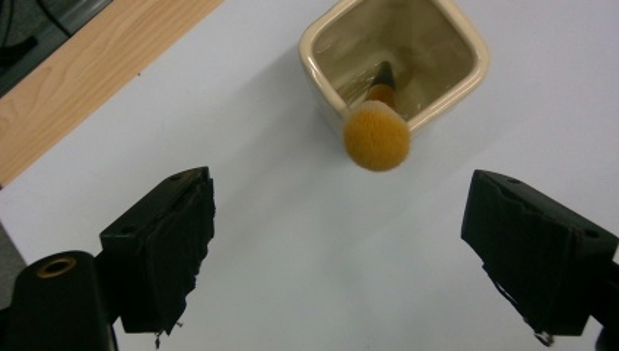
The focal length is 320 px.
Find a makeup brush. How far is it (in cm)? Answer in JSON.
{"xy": [377, 135], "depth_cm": 11.3}
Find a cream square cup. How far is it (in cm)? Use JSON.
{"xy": [418, 34], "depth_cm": 19.9}
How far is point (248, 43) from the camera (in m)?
0.285
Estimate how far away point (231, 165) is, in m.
0.281
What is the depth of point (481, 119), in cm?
25.6
